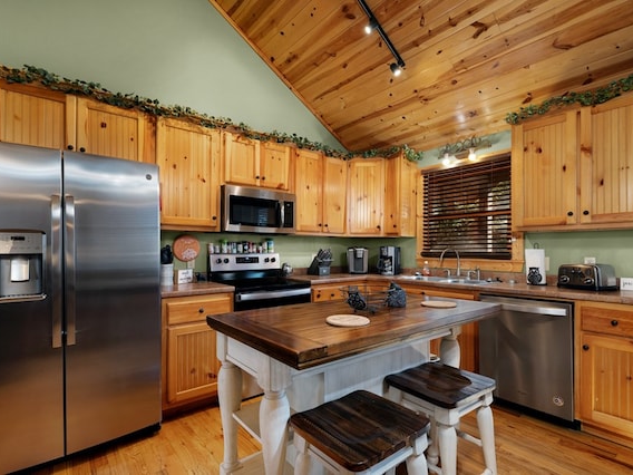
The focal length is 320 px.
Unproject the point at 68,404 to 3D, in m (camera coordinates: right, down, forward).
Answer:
(-1.46, 0.98, 1.89)

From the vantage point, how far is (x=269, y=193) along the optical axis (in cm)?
329

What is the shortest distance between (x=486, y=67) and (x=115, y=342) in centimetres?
355

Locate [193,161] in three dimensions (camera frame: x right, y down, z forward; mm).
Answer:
(-1097, -679, 2858)

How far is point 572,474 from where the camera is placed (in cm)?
184

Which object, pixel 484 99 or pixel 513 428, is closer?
pixel 513 428

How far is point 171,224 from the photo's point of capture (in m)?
2.75

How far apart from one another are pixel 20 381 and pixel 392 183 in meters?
3.64

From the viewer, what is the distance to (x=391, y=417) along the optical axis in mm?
1252

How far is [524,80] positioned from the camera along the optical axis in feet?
9.11

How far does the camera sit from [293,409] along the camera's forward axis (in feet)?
4.56

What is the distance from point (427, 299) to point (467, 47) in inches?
84.2

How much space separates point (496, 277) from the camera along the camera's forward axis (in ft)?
10.7

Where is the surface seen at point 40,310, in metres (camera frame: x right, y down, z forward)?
(-1.56, 0.41, 1.81)

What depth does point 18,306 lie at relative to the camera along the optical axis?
175cm

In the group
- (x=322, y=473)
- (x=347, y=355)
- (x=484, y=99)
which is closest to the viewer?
(x=347, y=355)

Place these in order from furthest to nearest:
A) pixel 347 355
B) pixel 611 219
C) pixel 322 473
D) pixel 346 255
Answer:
1. pixel 346 255
2. pixel 611 219
3. pixel 322 473
4. pixel 347 355

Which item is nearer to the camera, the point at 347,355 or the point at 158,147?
the point at 347,355

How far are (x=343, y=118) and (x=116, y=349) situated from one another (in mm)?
3368

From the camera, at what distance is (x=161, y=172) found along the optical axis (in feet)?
8.83

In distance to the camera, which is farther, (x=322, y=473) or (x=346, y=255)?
(x=346, y=255)

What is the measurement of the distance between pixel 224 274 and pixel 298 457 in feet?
7.26

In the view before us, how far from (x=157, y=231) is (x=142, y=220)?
0.12m
